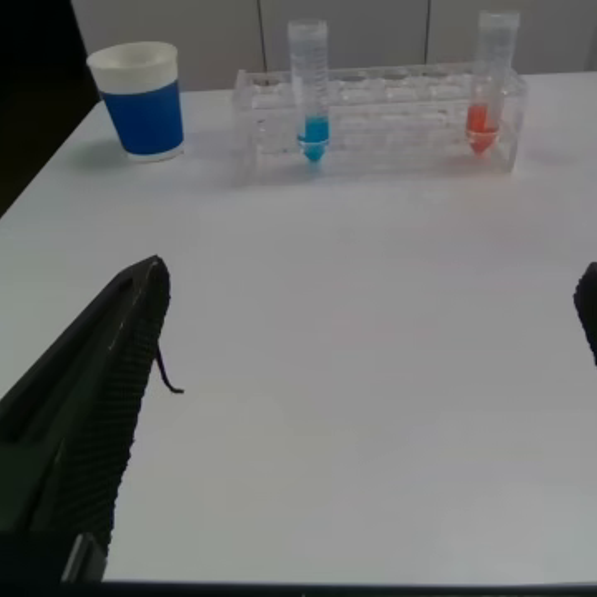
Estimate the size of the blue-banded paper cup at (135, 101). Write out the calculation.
Actual span ≈ 10.3 cm
Edges: (131, 44), (140, 160)
Span in the image = √((140 − 131)² + (160 − 44)²) = 116 px
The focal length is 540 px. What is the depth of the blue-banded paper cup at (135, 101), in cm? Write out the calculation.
Distance from the camera = focal length × actual span ÷ span in the image = 540 × 10.3 ÷ 116 = 47.9 cm
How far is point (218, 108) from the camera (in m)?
0.604
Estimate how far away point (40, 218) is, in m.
0.440
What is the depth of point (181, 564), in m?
0.221
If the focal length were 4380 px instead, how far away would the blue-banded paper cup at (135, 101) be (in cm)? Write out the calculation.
Distance from the camera = focal length × actual span ÷ span in the image = 4380 × 10.3 ÷ 116 = 388.9 cm
